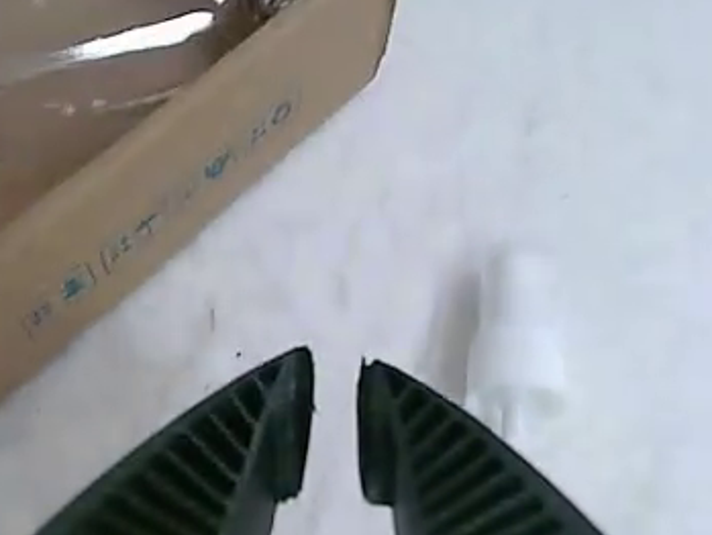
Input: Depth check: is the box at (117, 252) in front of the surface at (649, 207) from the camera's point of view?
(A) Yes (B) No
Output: A
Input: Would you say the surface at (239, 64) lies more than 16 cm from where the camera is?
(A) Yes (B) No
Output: A
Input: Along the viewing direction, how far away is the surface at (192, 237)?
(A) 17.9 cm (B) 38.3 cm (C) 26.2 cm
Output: C
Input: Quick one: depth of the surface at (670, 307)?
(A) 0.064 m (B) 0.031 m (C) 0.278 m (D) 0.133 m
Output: C
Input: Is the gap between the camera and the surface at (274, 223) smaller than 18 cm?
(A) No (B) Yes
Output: A
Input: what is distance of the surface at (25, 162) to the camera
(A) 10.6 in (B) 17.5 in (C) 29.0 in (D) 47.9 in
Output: A
